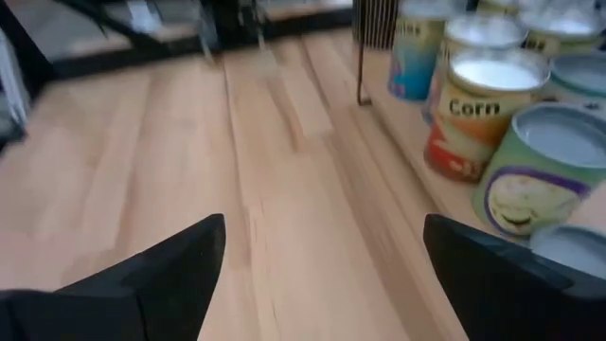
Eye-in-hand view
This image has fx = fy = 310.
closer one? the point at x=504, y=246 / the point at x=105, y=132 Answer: The point at x=504, y=246
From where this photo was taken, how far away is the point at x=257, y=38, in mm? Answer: About 615 mm
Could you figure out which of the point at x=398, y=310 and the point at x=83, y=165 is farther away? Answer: The point at x=83, y=165
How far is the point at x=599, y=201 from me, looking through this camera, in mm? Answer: About 287 mm
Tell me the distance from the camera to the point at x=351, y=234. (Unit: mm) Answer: About 314 mm
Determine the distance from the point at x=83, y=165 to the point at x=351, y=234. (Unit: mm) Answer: About 367 mm
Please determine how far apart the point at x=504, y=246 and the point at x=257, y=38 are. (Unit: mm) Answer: About 626 mm
